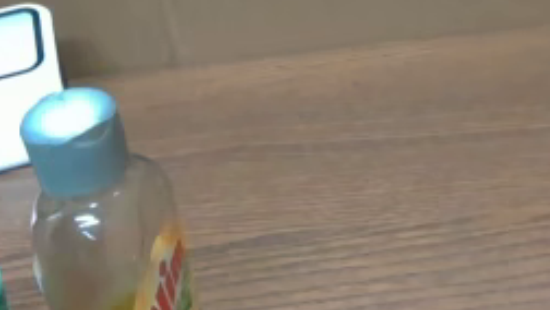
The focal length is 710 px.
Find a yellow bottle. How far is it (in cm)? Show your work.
Location: (112, 269)
Edge pixels: (49, 304), (187, 262)
Span in the image = √((187 - 49)² + (304 - 262)²) = 144 px
Real span ≈ 4.8 cm
Distance from the camera = focal length · real span / span in the image = 710 · 4.8 / 144 = 23.7 cm
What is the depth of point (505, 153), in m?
0.451
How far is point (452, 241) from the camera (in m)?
0.385
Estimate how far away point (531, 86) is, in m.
0.526
